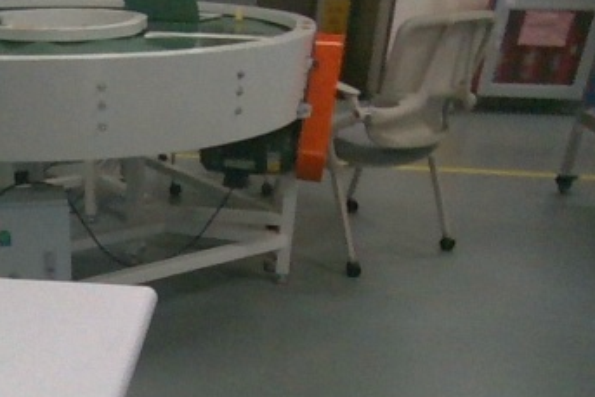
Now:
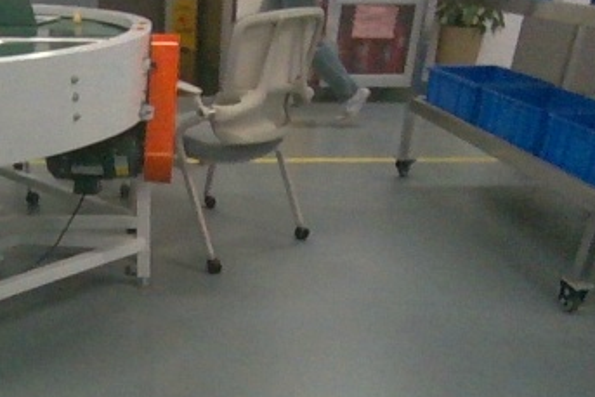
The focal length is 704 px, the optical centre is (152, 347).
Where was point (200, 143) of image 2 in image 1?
[351, 144]
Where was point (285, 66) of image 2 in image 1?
[450, 71]
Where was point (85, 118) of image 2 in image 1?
[246, 113]
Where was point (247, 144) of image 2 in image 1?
[401, 149]
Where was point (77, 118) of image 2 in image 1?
[238, 112]
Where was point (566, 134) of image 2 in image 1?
out of view
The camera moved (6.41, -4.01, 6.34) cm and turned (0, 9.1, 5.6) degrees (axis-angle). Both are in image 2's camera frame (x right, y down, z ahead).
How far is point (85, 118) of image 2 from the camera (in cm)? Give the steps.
Match in image 1: (246, 113)
Lens distortion: small
Corrected for the turn = (246, 113) rotated by (0, -9.1, -5.6) degrees = (111, 112)
Shift in x = 111 - 85 = 26 px
Pixels from centre = 111 - 152 = -41 px
Depth = (focal length * move right - pixels from centre * move ahead) / shift = (704 * 6.41 - (-41) * 6.34) / 26 = (4512.64 - (-259.94)) / 26 = 4772.58 / 26 = 183.6 cm
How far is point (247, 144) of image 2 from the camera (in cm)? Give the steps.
Match in image 1: (401, 149)
Lens distortion: small
Corrected for the turn = (401, 149) rotated by (0, -9.1, -5.6) degrees = (262, 140)
Shift in x = 262 - 247 = 15 px
Pixels from centre = 262 - 152 = 110 px
Depth = (focal length * move right - pixels from centre * move ahead) / shift = (704 * 6.41 - 110 * 6.34) / 15 = (4512.64 - 697.4) / 15 = 3815.24 / 15 = 254.3 cm
